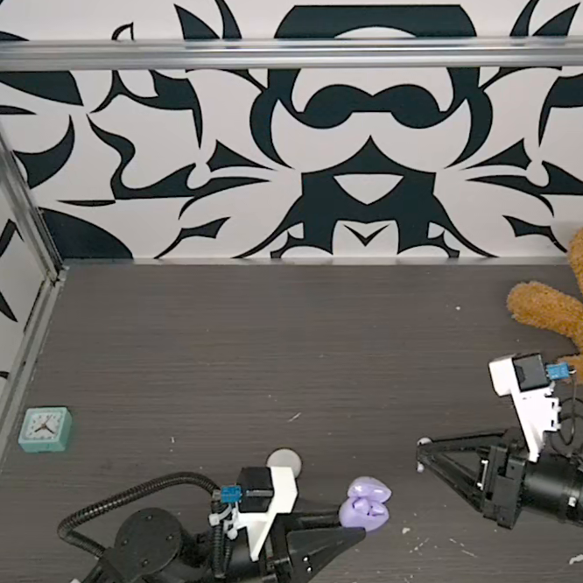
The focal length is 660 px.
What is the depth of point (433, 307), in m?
1.197
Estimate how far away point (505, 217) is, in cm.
123.2
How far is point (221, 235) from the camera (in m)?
1.241
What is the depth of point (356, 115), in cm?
106.4
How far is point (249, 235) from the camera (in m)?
1.241
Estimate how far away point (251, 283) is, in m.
1.248
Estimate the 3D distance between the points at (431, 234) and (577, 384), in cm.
38.7
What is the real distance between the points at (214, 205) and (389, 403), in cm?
47.6
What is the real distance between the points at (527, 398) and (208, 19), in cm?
70.1
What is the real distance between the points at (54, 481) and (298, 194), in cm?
61.4
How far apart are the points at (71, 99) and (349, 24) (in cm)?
44.5
